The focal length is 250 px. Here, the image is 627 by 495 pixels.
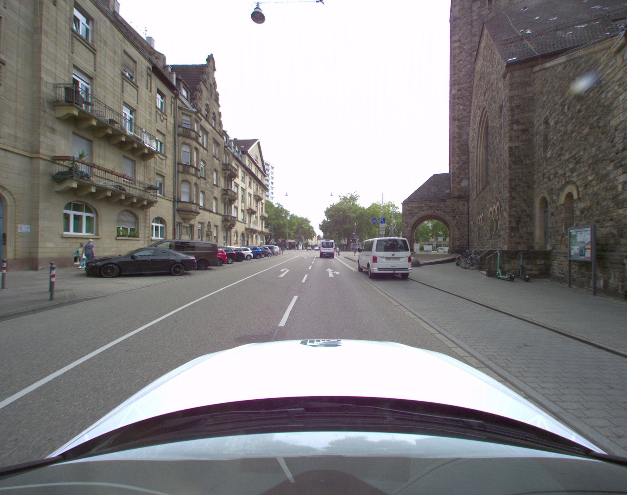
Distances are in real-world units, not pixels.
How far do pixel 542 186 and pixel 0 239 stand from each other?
24.4m

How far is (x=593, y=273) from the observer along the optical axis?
23.2 ft

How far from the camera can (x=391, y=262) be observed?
1125 centimetres

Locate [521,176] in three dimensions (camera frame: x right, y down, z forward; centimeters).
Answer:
(1057, -356, 1247)

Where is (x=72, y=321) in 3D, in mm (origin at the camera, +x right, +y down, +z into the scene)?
(-5184, 1562, 5457)

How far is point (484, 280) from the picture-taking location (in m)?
9.96

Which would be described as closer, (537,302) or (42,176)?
(537,302)

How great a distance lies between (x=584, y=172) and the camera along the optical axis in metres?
8.07

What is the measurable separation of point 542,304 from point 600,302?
1.52 metres

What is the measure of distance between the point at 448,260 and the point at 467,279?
38.7 feet

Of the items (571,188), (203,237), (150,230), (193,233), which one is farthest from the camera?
(203,237)

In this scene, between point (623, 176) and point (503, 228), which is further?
point (503, 228)

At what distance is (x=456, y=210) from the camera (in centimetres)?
2767

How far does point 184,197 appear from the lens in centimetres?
2454

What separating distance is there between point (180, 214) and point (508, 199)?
84.5ft

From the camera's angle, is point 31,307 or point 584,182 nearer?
point 31,307

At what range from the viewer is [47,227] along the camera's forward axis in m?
12.4

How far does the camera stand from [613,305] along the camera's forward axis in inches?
226

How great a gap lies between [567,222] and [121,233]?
24.1m

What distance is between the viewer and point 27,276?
10.9m

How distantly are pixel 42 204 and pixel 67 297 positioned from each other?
827 centimetres

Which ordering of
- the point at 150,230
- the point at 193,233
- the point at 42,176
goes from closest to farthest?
the point at 42,176
the point at 150,230
the point at 193,233

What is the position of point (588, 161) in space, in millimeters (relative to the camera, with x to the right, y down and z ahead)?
(8864, -2746, 7851)
